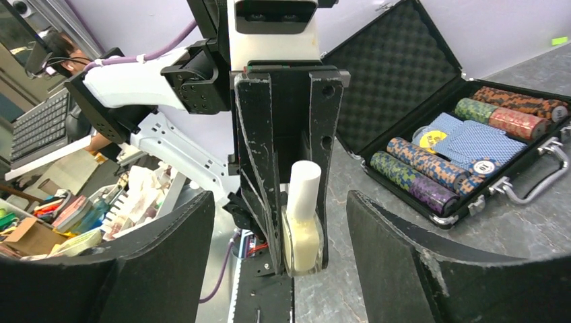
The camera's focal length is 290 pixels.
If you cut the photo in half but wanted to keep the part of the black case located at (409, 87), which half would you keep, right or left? Right.
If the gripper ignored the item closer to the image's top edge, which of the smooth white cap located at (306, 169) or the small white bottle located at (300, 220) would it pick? The small white bottle.
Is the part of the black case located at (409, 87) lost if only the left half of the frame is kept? Yes.
